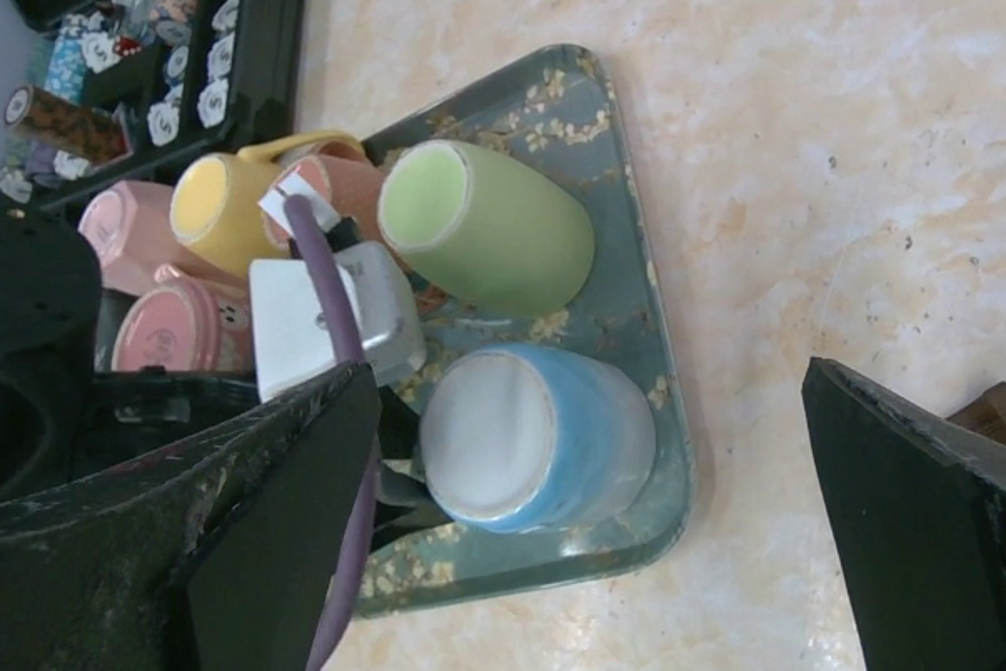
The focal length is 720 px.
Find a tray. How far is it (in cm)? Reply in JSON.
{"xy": [536, 112], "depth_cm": 45.9}
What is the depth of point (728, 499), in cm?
34.9
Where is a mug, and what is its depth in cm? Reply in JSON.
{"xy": [536, 421], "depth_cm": 30.3}
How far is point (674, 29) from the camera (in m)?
0.431
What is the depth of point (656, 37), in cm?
43.5
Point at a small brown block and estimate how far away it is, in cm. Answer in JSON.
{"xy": [993, 416], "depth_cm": 28.5}
